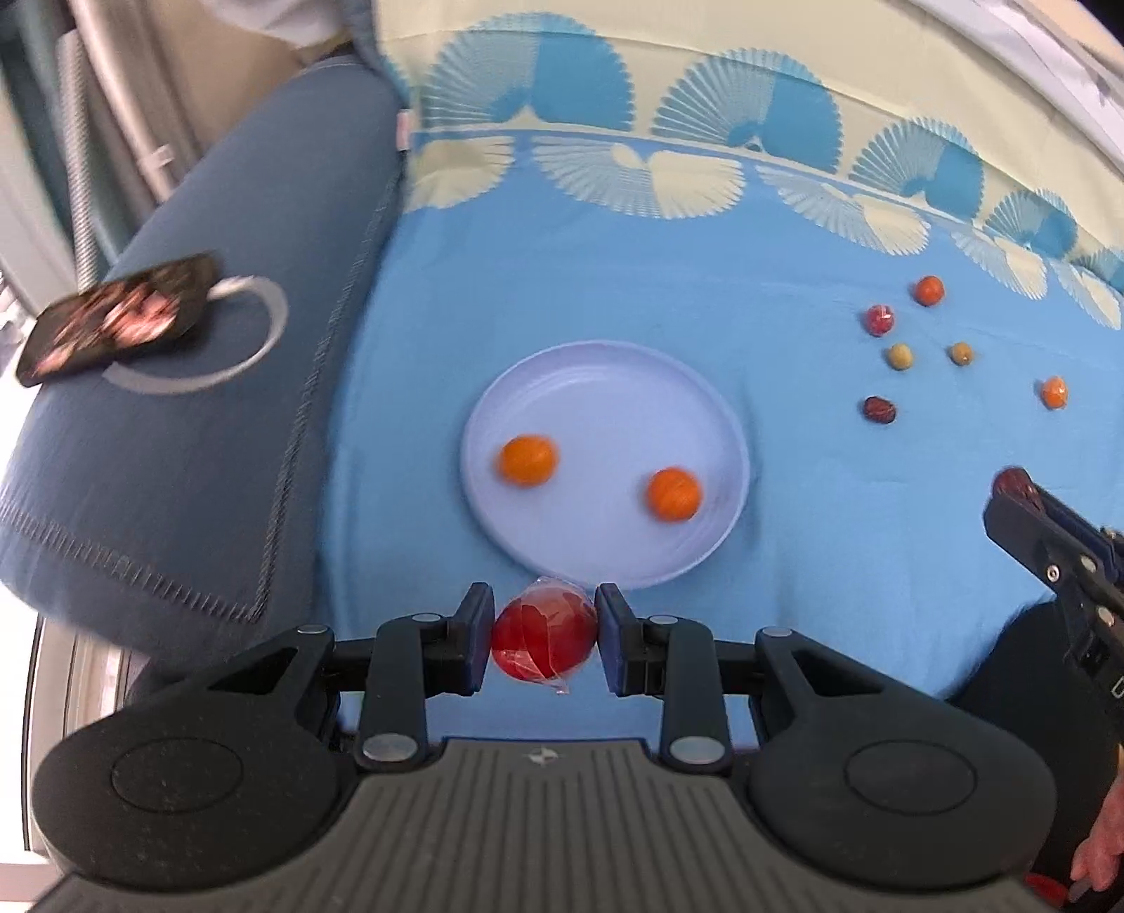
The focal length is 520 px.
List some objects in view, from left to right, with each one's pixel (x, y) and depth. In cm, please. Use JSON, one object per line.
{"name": "blue cushion", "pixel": [179, 531], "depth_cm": 21.8}
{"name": "white cable", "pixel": [272, 296], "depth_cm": 25.9}
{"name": "orange ball", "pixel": [529, 461], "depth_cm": 34.2}
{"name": "light purple plate", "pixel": [617, 414], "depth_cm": 38.6}
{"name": "orange ball", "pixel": [674, 494], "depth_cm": 33.2}
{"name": "dark red date", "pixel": [877, 409], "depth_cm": 38.5}
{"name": "small red fruit", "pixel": [879, 320], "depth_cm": 43.0}
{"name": "small yellow fruit", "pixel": [899, 355], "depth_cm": 41.2}
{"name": "orange ball", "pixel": [929, 291], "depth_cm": 44.9}
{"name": "small yellow fruit", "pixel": [960, 353], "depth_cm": 42.2}

